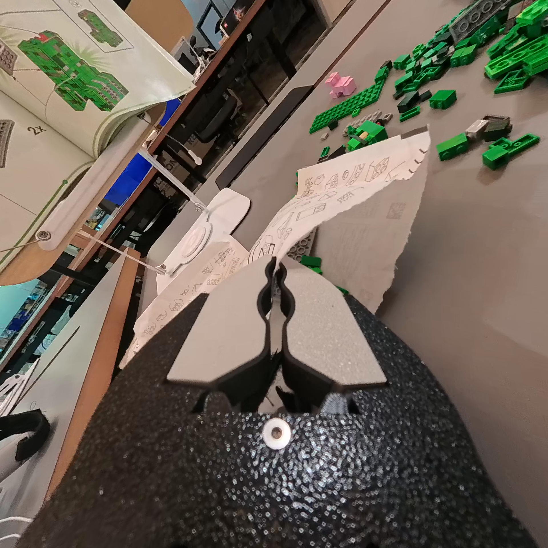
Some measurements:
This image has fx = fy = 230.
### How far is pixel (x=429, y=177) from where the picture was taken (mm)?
Roughly 168 mm

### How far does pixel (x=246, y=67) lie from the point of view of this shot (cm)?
Roughly 136.6 cm

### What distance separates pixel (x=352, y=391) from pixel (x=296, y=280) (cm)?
Roughly 5.3 cm

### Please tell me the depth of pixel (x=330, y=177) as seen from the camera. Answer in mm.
Roughly 166 mm

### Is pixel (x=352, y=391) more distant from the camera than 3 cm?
Yep

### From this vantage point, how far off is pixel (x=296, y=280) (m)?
Roughly 0.105 m

